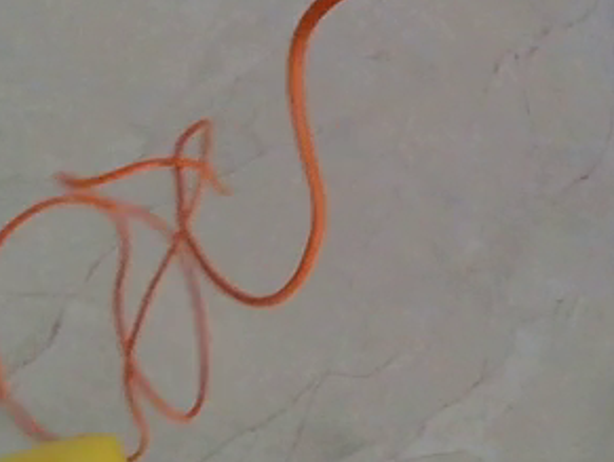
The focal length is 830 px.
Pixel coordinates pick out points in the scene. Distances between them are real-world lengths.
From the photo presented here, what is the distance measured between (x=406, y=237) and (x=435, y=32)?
0.118 m

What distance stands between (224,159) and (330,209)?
44 millimetres

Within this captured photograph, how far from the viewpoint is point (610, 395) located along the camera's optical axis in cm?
32.6

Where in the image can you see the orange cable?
(296, 89)

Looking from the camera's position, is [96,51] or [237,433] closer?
[237,433]

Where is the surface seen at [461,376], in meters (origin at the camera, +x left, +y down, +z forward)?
(-0.057, 0.053, 0.305)

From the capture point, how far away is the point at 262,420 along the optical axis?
0.889 feet

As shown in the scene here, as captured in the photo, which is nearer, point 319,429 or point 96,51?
point 319,429

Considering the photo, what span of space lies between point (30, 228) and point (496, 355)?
0.172 m

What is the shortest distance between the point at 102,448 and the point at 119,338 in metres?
0.178

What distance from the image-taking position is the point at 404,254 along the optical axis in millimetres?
322

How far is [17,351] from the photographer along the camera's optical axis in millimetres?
254

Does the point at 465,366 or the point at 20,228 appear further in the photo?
the point at 465,366

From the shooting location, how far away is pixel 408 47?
1.235 feet

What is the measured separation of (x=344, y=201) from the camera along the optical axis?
323 millimetres

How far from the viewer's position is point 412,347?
0.303 meters

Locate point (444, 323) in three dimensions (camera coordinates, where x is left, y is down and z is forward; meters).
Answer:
(-0.052, 0.035, 0.314)

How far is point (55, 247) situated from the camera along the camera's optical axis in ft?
0.894
